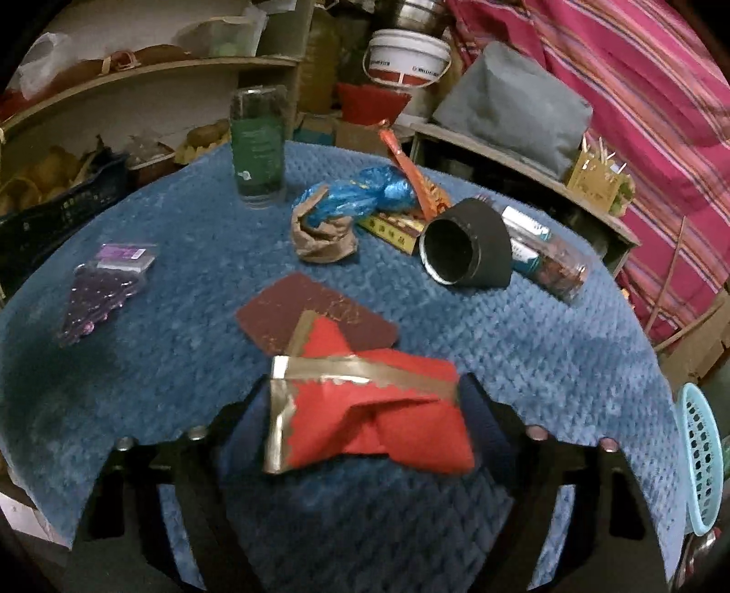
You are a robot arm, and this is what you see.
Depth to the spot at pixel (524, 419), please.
14.2cm
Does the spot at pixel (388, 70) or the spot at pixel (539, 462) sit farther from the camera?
the spot at pixel (388, 70)
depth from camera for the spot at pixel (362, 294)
20.5cm
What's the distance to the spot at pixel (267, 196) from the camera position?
27.2cm
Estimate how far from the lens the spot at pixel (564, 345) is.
20.0cm
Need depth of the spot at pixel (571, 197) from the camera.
58.5cm
